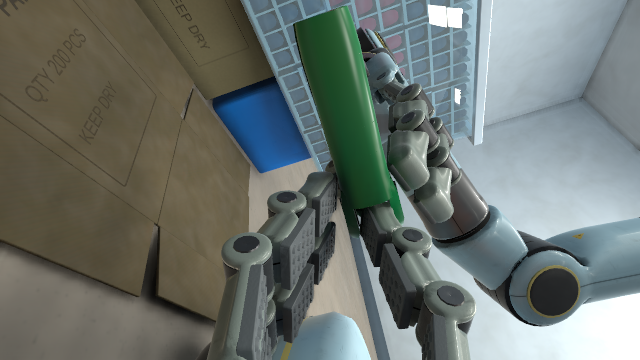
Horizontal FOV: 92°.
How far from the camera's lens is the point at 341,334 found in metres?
0.331

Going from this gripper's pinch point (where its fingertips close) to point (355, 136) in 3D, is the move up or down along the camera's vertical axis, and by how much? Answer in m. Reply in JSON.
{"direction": "up", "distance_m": 0.037}

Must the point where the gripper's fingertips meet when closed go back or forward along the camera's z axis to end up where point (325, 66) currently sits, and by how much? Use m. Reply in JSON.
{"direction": "back", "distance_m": 0.036}

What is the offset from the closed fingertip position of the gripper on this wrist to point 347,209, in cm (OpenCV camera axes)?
(-0.1, -0.7, -0.4)

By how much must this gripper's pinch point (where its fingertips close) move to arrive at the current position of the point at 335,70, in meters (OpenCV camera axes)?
(-0.008, -0.059, -0.036)

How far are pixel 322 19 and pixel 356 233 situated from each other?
0.092 m

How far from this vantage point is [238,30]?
2.197 feet

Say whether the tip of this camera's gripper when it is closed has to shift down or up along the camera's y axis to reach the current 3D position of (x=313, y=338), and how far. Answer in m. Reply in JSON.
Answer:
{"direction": "down", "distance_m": 0.143}

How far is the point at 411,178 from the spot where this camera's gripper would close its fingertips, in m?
0.035

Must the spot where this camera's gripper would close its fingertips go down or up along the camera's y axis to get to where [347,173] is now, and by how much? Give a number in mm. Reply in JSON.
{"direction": "up", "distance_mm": 23}

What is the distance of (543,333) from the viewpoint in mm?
2319

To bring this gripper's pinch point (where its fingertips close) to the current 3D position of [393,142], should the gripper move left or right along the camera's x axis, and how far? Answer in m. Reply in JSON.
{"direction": "right", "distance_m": 0.022}

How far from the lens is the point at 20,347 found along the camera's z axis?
10.66 inches

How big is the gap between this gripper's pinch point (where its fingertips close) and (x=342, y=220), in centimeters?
290.0

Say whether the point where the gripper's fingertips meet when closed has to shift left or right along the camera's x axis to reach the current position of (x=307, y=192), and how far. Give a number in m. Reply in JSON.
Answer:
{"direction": "left", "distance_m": 0.018}

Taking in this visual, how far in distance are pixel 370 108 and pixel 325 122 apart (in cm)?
1.8

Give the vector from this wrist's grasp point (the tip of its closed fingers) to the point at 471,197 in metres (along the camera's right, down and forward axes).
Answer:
(0.151, -0.001, 0.192)

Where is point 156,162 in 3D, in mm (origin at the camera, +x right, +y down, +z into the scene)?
(-273, -29, 518)

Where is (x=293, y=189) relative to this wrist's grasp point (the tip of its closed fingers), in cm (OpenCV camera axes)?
(-13.5, 2.3, 128.2)

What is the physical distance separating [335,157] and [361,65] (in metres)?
0.037
